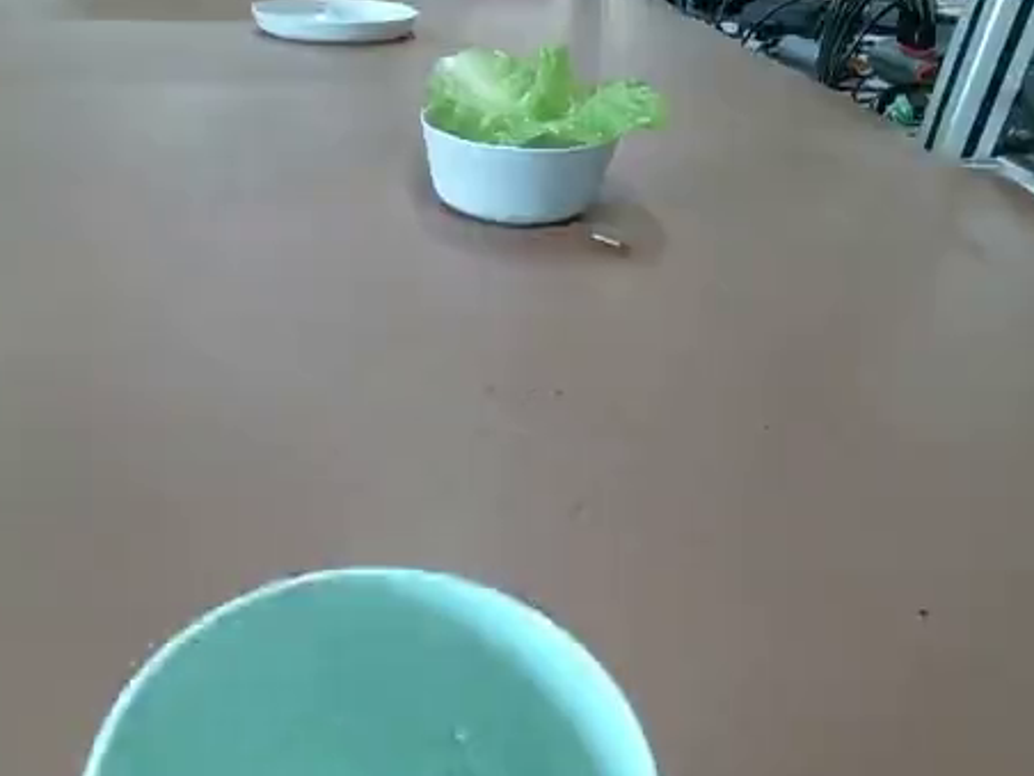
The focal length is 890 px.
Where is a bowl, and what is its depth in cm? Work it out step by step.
Location: (511, 186)
Opposite edges: (429, 165), (597, 187)
Apparent size = √((597 − 429)² + (187 − 165)²) = 169 px
Real size ≈ 9.8 cm
Depth = focal length × real size ÷ apparent size = 890 × 9.8 ÷ 169 = 51.6 cm
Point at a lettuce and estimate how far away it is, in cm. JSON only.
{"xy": [497, 97], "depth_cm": 54.4}
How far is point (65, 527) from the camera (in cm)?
28.2
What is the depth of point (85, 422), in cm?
33.1
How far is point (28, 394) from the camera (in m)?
0.34
